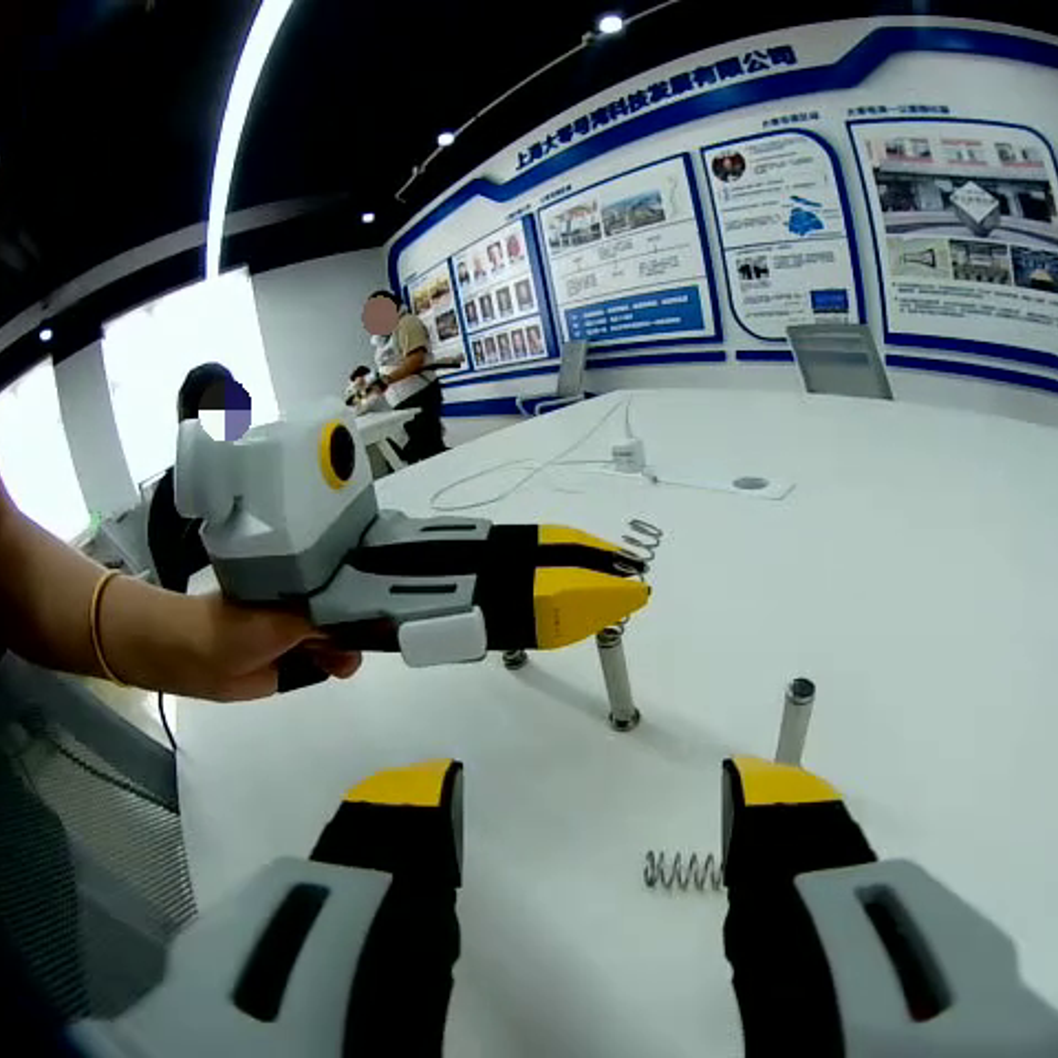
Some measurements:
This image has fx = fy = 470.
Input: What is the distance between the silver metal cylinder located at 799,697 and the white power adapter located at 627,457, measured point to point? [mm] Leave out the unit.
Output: 456
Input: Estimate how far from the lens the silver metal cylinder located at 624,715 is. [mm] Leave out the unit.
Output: 221
